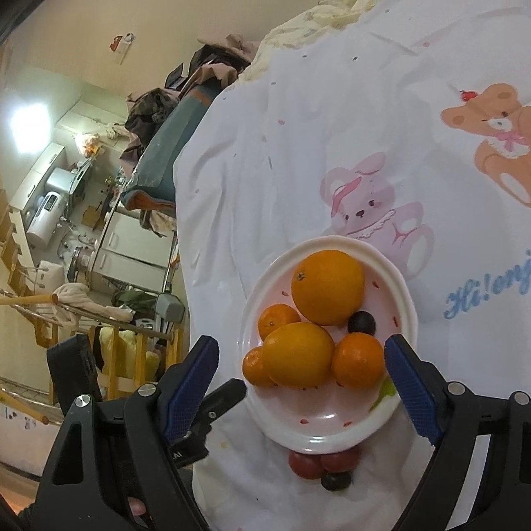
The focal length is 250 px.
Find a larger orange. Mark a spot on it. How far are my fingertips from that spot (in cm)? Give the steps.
Where the fingertips would meet: at (303, 341), depth ≈ 12.9 cm
Larger orange: at (328, 281), depth ≈ 19.1 cm
Forward = object depth − fingertip depth = 19.1 − 12.9 = 6.2 cm
Right of the fingertips ≈ 1.9 cm
Down from the fingertips ≈ -3.0 cm
Total distance = √(forward² + right² + down²) = √(6.2² + 1.9² + (-3.0)²) = 7.1 cm
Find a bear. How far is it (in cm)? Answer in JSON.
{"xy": [360, 196], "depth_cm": 23.7}
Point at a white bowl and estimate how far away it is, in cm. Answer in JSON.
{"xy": [328, 419], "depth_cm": 19.2}
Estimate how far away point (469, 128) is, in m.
0.156
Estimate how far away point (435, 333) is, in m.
0.157
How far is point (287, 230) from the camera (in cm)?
29.0
